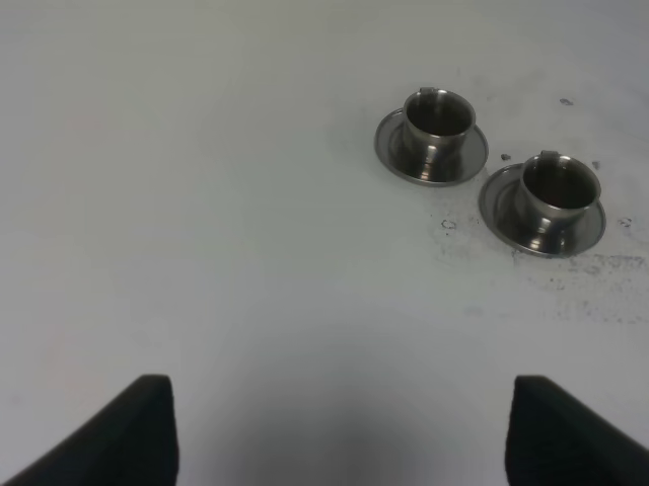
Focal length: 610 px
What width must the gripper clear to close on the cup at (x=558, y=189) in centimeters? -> 6.2 centimeters.
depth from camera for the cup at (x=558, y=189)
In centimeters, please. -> 46.5 centimeters.
